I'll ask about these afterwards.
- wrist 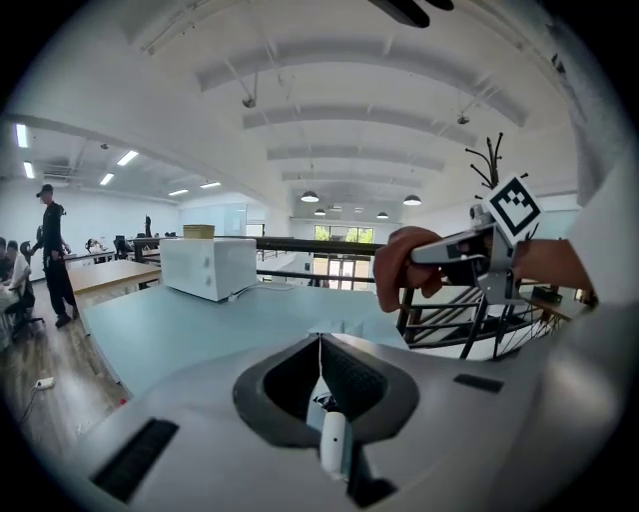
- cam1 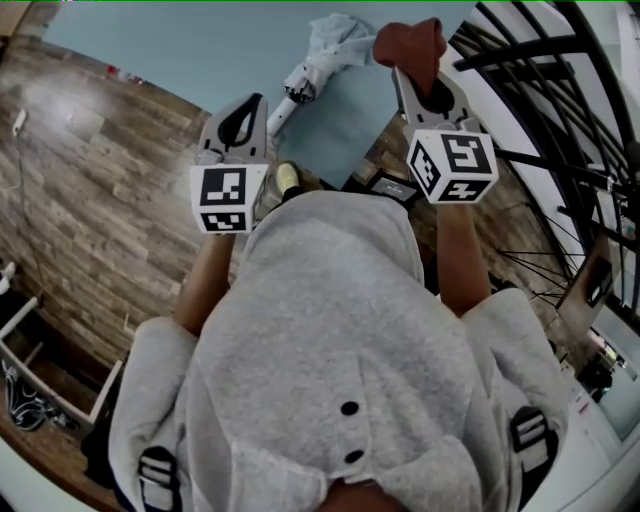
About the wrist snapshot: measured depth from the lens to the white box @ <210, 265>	50 centimeters
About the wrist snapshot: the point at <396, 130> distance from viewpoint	256 centimeters
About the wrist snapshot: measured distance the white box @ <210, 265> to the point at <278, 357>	58 centimeters
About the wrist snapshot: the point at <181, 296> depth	53 centimeters
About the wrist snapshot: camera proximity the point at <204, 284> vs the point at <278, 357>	the point at <278, 357>
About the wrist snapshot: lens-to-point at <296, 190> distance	548 centimeters
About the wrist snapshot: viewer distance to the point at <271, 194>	462 centimeters
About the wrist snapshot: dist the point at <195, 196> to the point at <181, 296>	574 centimeters
